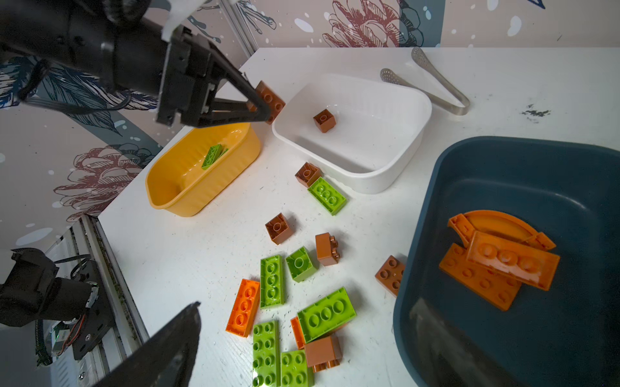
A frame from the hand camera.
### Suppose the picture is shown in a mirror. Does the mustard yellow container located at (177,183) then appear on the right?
yes

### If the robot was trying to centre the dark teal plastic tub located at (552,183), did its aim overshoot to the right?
no

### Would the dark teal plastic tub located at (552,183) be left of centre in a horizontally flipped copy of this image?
yes

